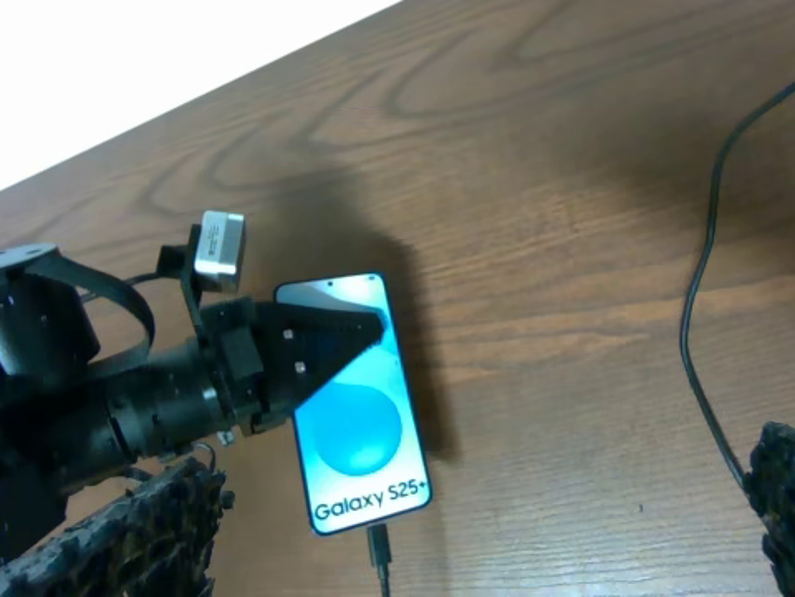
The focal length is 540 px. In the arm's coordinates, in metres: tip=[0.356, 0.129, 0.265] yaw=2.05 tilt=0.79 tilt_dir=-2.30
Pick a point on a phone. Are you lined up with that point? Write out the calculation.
Phone: at (365, 478)
Where the gripper would land if it went straight down: (610, 472)
Error right in the picture ~ -0.138 m
Error up in the picture ~ -0.004 m
Picture right, in the arm's axes = (cos(yaw), sin(yaw)) = (cos(2.05), sin(2.05)) = (-0.461, 0.887)
Picture up, in the arm's axes = (-sin(yaw), cos(yaw)) = (-0.887, -0.461)
Move = error right * picture right + error up * picture up = -0.138 * (-0.461, 0.887) + (-0.004) * (-0.887, -0.461) = (0.067, -0.121) m
Goal = tip + move = (0.356, 0.129) + (0.067, -0.121) = (0.423, 0.008) m
Length of the move = sqrt(0.067**2 + (-0.121)**2) = 0.138 m
Lined up (within 0.02 m)? 0.138 >= 0.02, so no
